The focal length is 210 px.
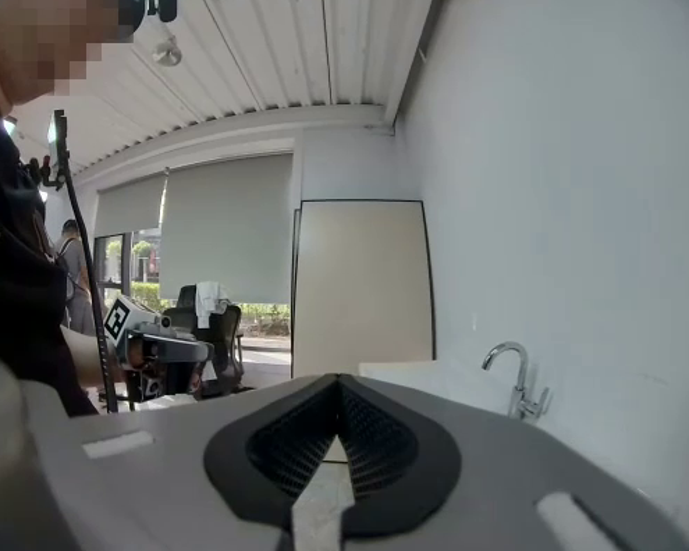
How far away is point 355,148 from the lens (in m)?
1.913

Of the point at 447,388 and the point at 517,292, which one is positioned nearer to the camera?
the point at 517,292

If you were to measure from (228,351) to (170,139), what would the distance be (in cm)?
255.0

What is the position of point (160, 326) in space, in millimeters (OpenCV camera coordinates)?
(-294, 83, 269)

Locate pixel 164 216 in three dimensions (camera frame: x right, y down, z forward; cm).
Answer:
(-226.4, -73.7, 210.8)

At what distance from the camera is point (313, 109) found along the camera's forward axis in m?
1.801

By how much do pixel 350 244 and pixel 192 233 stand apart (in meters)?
1.949

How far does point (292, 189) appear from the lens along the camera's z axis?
1.918m

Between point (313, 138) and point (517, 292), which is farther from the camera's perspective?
point (313, 138)

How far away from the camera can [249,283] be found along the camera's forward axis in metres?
2.110

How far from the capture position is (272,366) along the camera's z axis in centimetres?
190.2

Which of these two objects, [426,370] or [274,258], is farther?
[274,258]

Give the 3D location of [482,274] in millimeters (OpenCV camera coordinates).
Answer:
(597, -1, 817)

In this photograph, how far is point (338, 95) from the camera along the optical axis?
1667 mm

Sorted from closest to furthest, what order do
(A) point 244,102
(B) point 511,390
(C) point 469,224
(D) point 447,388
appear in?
(B) point 511,390 → (D) point 447,388 → (C) point 469,224 → (A) point 244,102

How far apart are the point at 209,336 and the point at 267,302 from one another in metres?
0.853

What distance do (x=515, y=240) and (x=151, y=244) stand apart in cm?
347.6

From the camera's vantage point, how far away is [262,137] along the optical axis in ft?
6.264

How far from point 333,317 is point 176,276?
210.8cm

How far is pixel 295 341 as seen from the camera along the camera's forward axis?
1.314 meters

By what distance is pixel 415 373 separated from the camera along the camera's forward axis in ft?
2.952

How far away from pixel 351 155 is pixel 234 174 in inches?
53.22

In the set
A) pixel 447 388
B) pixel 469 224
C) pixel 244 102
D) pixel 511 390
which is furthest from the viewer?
pixel 244 102
